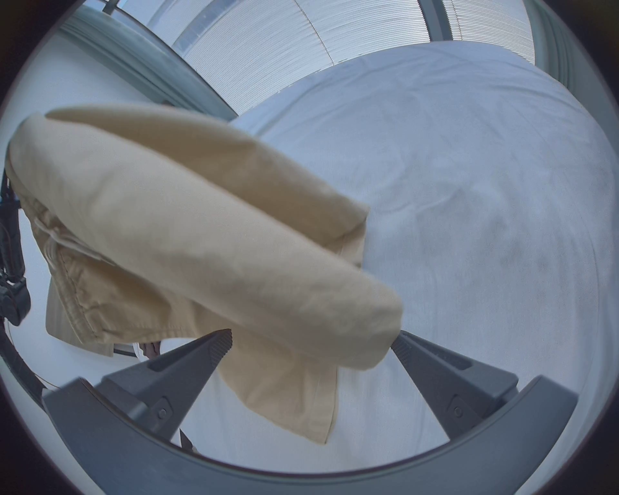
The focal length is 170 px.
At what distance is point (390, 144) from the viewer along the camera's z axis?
19.8cm

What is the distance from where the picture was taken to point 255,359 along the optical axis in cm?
17.3

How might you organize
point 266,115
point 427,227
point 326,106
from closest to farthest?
point 427,227 < point 326,106 < point 266,115

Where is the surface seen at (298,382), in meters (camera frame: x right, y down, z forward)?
(-0.011, 0.142, 0.147)

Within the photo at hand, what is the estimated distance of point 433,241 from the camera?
0.134 metres

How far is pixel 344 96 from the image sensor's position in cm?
32.0

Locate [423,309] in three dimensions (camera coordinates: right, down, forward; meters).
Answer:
(0.097, 0.052, 0.120)

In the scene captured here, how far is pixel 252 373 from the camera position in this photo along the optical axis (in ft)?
0.564

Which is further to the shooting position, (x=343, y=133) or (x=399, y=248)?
(x=343, y=133)

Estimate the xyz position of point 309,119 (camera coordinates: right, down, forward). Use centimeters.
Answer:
(0.0, -31.2, 34.3)

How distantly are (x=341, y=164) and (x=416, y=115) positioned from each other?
0.157m

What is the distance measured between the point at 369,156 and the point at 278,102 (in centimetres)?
63.5

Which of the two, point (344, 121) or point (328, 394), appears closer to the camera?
point (328, 394)

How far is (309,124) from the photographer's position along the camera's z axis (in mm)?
328

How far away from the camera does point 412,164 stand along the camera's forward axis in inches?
6.74

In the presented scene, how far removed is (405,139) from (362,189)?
0.105 metres

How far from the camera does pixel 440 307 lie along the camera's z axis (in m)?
0.113

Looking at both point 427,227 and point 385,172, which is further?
point 385,172

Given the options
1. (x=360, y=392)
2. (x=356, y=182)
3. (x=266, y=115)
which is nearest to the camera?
(x=360, y=392)

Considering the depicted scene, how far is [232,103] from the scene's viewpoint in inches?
34.23

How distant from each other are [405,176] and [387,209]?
5.2 centimetres

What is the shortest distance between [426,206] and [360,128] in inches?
7.51

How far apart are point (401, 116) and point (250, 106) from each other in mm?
1159
